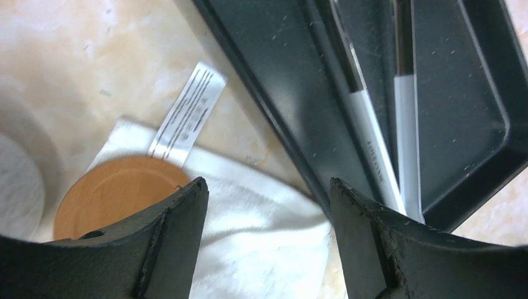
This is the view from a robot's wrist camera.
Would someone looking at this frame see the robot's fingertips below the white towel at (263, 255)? No.
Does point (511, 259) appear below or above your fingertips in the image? In the image, point (511, 259) is below the fingertips.
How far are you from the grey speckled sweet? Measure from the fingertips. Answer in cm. The grey speckled sweet is located 13.6 centimetres from the end effector's fingertips.
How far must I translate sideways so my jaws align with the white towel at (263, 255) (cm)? To line the gripper up with the white towel, it needs to move 0.4 centimetres to the left.
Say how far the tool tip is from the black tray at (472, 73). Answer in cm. The black tray lies roughly 25.4 centimetres from the fingertips.
